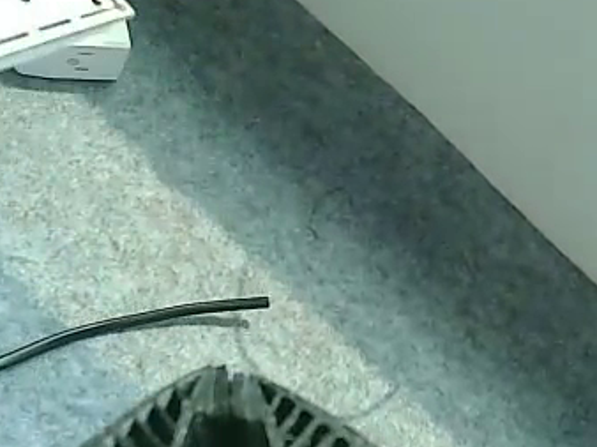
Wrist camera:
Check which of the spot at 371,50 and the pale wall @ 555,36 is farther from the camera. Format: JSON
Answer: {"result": "spot at 371,50"}
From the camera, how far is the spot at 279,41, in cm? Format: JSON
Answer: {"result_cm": 42.5}
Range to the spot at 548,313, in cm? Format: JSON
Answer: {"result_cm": 43.3}
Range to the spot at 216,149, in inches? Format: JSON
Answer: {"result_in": 15.0}
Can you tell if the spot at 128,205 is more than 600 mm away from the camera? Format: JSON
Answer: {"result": false}
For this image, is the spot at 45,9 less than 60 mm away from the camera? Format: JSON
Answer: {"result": false}
